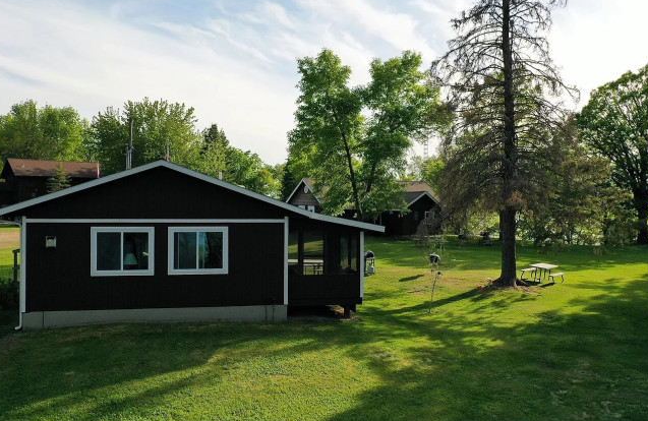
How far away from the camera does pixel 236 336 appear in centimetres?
1288

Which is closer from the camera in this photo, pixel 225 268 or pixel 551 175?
pixel 225 268

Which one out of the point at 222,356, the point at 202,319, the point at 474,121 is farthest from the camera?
the point at 474,121

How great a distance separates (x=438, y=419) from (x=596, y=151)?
3924 centimetres

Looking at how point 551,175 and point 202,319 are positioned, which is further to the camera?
point 551,175

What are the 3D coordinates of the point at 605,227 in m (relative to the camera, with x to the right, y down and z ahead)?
(11.44, 0.68, 21.21)

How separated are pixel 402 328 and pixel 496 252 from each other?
2128cm

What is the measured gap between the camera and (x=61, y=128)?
7589 cm

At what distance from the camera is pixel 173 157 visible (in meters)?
51.2

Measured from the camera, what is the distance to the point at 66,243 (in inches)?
507

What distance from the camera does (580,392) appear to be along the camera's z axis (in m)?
10.4

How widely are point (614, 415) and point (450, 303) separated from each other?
30.5ft

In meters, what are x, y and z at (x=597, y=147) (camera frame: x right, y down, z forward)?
(21.74, -4.99, 41.40)

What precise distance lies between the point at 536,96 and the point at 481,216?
515 cm

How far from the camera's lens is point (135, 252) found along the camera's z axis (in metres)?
13.4

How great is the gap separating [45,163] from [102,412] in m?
50.7

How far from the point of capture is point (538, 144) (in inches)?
801

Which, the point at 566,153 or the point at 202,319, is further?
the point at 566,153

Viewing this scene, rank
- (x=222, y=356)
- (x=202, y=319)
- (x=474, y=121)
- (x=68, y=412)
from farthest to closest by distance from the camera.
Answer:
(x=474, y=121)
(x=202, y=319)
(x=222, y=356)
(x=68, y=412)

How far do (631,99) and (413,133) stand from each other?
17606 millimetres

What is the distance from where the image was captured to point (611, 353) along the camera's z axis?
1301cm

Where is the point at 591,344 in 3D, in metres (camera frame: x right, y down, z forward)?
(7.05, 3.53, 13.76)

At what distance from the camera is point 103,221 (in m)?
13.1
